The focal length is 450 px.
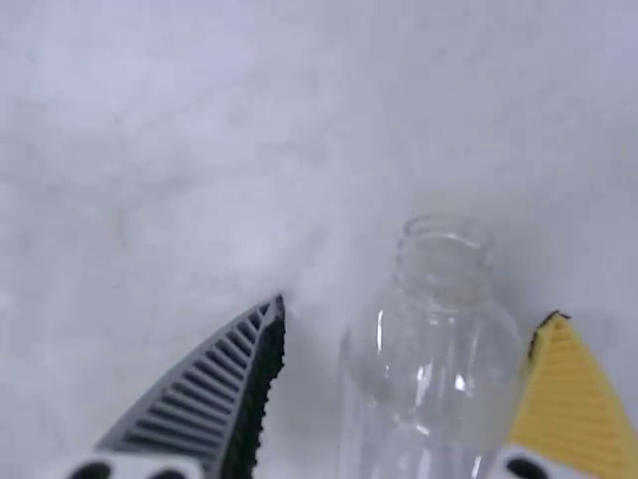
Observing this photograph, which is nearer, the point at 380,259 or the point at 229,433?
the point at 229,433

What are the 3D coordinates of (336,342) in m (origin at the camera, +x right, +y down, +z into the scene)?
(0.007, 0.030, 0.128)

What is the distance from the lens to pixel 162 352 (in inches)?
5.24

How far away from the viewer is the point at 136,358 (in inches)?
5.30

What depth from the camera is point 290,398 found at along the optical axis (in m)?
0.141

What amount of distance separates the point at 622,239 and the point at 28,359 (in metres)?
0.168

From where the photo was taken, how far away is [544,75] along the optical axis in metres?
0.095

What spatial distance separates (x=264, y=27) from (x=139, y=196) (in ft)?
0.159

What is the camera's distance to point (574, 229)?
0.114 m

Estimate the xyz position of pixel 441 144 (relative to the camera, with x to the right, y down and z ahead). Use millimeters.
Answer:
(30, -20, 103)

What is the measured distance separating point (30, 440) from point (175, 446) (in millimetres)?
105

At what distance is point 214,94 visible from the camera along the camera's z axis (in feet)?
0.318

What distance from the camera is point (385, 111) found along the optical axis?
0.099 metres

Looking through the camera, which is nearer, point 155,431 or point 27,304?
point 155,431

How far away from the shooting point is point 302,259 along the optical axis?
11.8 centimetres
